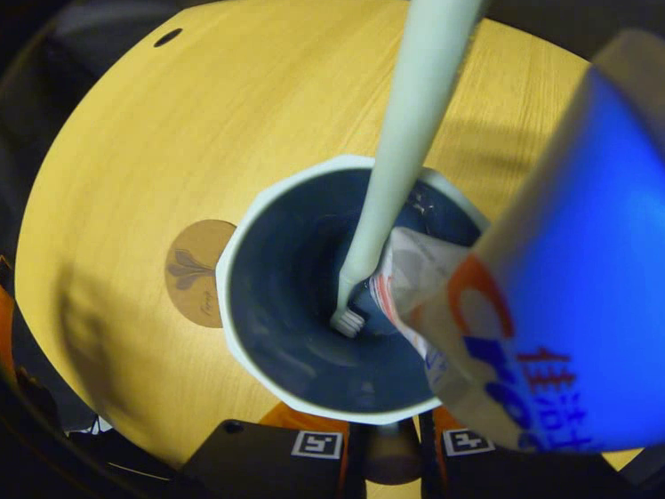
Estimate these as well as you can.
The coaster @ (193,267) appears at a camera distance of 22 cm.
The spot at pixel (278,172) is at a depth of 22 cm.
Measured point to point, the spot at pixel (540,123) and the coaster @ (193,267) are 34 cm apart.
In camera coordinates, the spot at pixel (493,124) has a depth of 20 cm.
